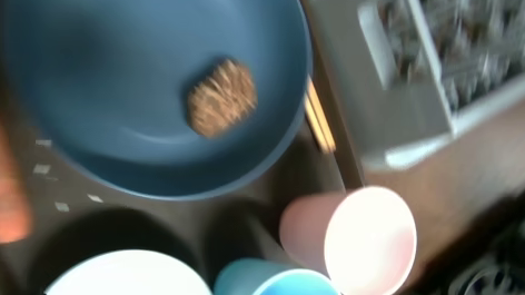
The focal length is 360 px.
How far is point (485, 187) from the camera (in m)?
0.399
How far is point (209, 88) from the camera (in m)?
0.268
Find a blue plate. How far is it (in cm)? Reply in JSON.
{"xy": [112, 46], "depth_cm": 26.4}
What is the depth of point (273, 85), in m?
0.287
